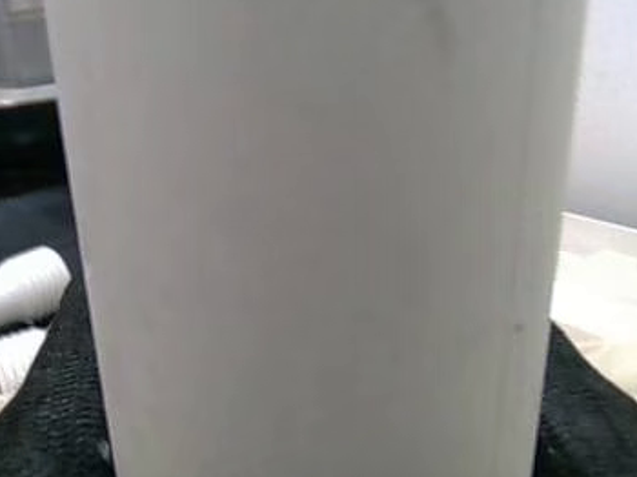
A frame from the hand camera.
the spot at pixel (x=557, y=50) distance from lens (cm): 6
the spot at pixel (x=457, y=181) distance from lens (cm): 6
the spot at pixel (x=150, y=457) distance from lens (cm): 6
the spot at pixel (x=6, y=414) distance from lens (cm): 6
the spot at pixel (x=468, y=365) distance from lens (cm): 6
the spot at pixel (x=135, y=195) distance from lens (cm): 5
